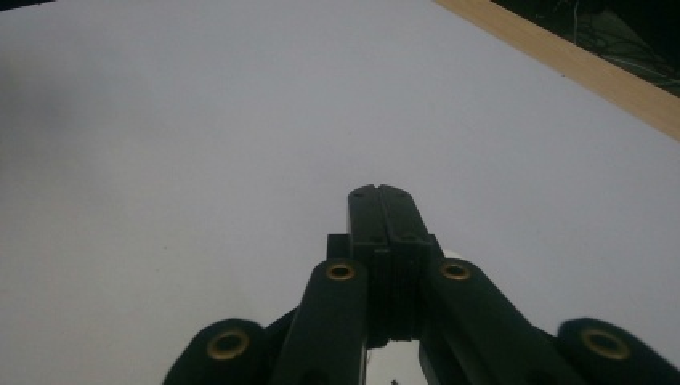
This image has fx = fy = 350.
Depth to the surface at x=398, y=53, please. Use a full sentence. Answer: Along the camera's viewing axis, the surface at x=398, y=53 is 34.2 cm out.
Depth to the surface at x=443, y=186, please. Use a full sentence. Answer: Along the camera's viewing axis, the surface at x=443, y=186 is 24.5 cm out.
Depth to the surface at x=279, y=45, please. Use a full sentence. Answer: Along the camera's viewing axis, the surface at x=279, y=45 is 34.4 cm out.
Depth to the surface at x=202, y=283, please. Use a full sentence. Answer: Along the camera's viewing axis, the surface at x=202, y=283 is 19.8 cm out.
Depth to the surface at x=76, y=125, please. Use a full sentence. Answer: Along the camera's viewing axis, the surface at x=76, y=125 is 27.0 cm out.
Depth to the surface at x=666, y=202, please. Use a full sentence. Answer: Along the camera's viewing axis, the surface at x=666, y=202 is 24.3 cm out.
